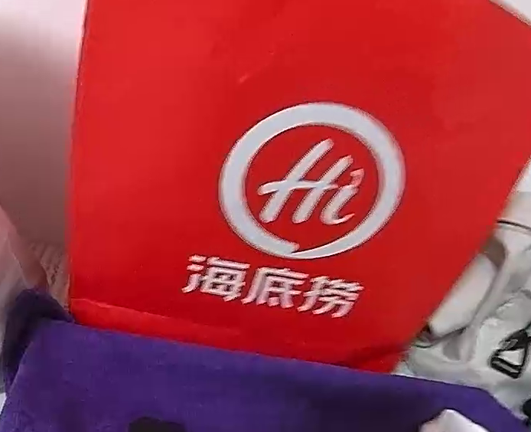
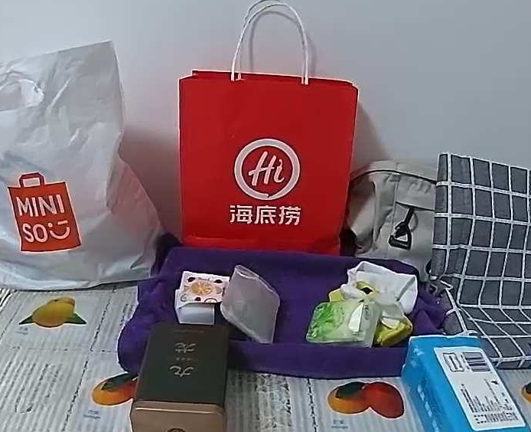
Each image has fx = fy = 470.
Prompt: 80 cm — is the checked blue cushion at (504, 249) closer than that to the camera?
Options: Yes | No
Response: Yes

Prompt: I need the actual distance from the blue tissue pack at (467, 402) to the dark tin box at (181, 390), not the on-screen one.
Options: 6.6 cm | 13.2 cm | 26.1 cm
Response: 26.1 cm

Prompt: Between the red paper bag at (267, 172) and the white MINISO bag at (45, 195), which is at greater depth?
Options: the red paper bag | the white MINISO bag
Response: the red paper bag

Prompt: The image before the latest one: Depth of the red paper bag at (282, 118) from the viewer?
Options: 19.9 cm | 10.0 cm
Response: 19.9 cm

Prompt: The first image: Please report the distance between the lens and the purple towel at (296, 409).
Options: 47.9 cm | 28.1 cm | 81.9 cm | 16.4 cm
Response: 28.1 cm

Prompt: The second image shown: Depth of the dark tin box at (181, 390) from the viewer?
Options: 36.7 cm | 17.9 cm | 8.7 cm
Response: 36.7 cm

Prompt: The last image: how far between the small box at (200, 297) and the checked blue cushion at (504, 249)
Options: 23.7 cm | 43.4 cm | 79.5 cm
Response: 43.4 cm

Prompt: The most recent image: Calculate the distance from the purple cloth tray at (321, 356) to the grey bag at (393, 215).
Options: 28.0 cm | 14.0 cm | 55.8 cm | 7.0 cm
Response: 28.0 cm

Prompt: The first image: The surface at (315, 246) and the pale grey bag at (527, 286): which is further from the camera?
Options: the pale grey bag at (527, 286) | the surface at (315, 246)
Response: the pale grey bag at (527, 286)

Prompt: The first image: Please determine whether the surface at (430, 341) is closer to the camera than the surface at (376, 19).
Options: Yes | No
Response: No

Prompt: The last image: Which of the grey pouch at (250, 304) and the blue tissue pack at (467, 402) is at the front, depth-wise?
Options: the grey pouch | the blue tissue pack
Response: the blue tissue pack

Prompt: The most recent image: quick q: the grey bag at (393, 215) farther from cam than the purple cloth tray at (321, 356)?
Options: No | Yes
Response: Yes

